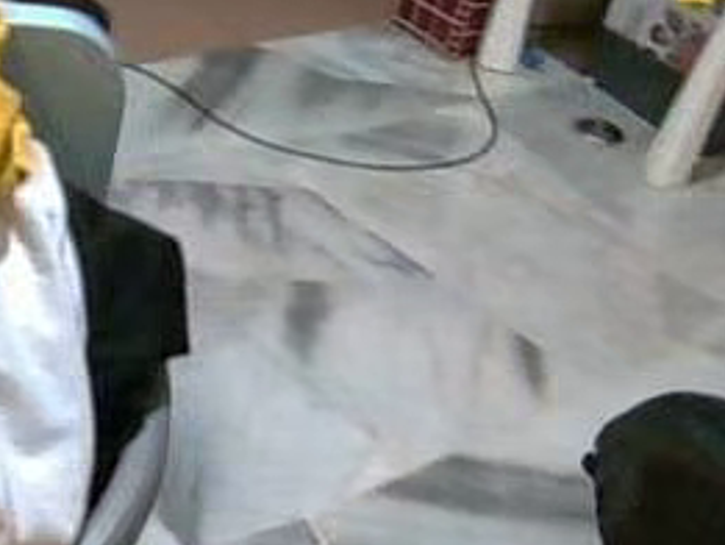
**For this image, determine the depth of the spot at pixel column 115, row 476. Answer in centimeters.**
38.5 centimeters

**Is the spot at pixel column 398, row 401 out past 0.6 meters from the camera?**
yep

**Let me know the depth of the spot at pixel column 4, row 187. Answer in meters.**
0.398 meters

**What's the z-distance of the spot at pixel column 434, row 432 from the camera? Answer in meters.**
1.294 meters

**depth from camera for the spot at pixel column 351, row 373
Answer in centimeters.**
134.2 centimeters

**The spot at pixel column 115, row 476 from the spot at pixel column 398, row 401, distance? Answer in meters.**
0.951 meters

